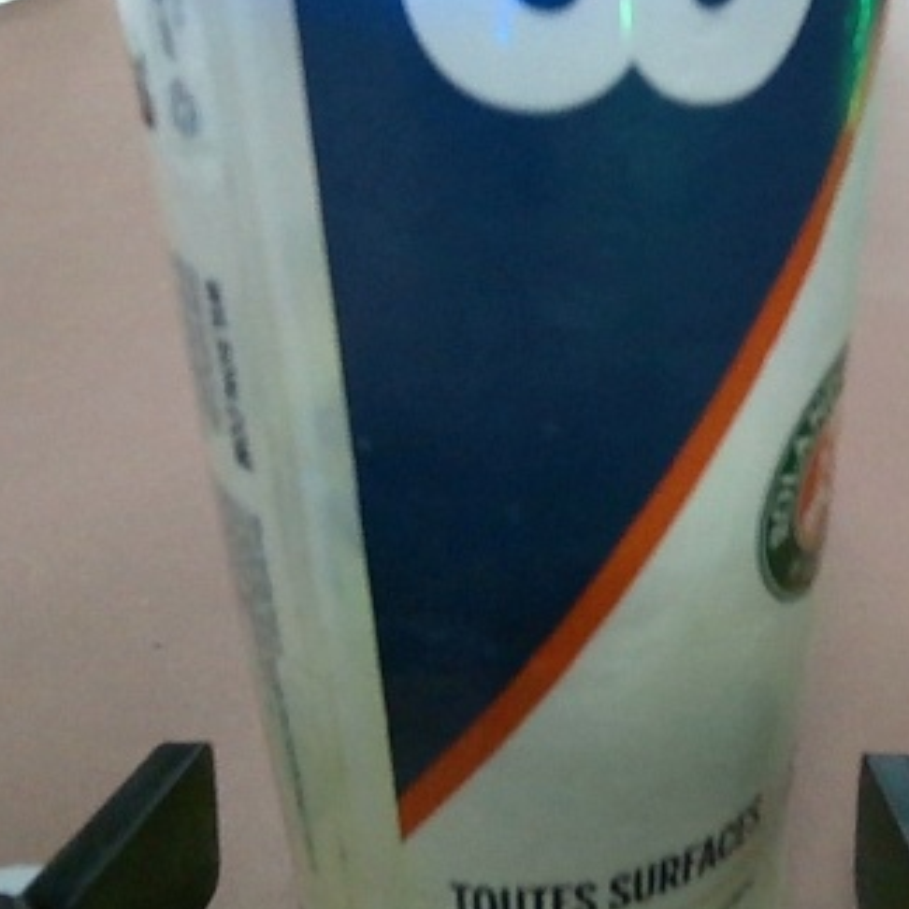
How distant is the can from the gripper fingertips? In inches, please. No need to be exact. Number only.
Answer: 5
